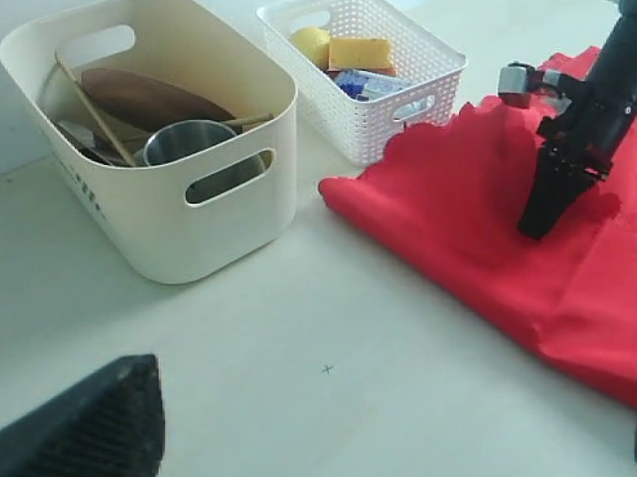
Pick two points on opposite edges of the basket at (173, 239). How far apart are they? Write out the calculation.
True span: about 27.1 cm
Edge pixels: (108, 0), (247, 253)
Span in pixels = sqrt((247 - 108)^2 + (253 - 0)^2) = 289 px
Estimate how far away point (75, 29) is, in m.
0.58
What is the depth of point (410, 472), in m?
0.44
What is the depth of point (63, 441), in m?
0.09
